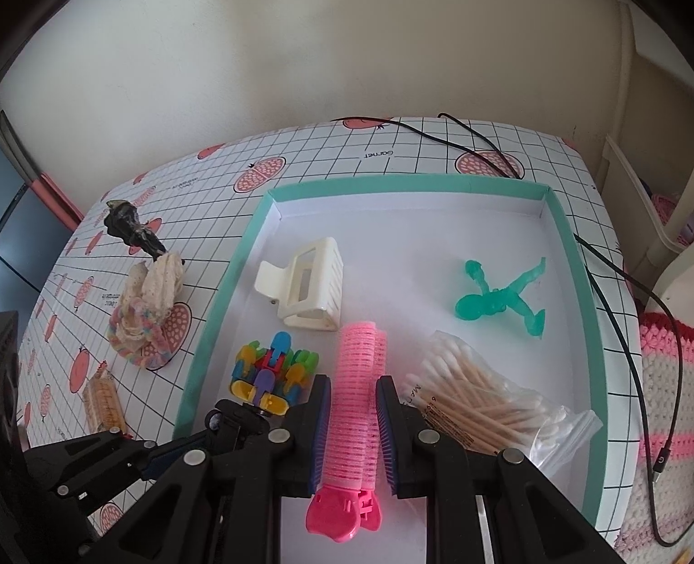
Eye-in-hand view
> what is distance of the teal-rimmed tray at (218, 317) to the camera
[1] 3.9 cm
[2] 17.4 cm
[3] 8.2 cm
[2] 17.4 cm
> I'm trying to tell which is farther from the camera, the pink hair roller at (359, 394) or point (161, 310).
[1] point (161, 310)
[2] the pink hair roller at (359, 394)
[1] point (161, 310)
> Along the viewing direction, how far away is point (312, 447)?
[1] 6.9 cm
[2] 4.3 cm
[1] 6.9 cm
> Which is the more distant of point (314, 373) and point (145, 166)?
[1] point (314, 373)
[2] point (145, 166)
[2] point (145, 166)
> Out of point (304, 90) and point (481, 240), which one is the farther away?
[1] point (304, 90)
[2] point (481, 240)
[1] point (304, 90)
